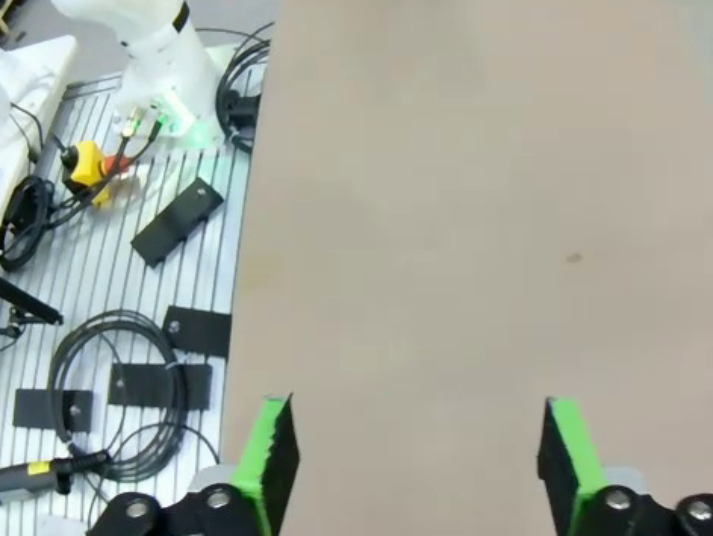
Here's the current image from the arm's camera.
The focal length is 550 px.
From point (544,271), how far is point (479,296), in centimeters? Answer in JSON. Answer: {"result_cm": 7.1}
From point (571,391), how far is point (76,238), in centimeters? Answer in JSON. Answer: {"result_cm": 77.0}
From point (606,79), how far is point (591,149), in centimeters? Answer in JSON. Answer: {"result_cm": 12.1}
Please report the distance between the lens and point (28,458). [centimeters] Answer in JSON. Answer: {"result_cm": 68.1}
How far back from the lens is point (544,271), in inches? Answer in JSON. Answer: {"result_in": 20.9}
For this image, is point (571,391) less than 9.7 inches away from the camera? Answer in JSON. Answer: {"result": false}
